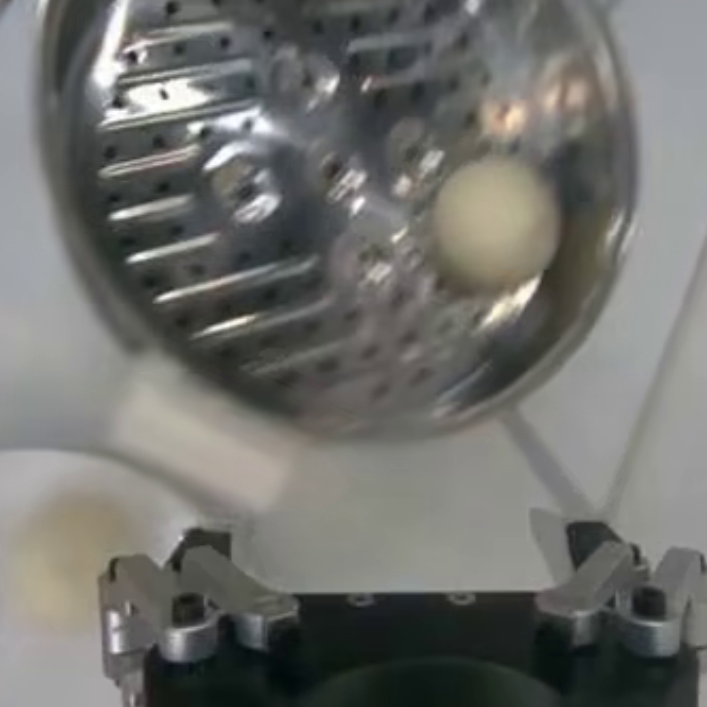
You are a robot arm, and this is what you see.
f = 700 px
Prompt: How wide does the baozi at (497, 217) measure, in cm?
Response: roughly 7 cm

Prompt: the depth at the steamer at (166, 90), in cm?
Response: Approximately 36 cm.

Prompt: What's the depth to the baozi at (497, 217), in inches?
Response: Looks like 15 in.

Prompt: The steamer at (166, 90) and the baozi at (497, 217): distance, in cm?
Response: Best guess: 19 cm.

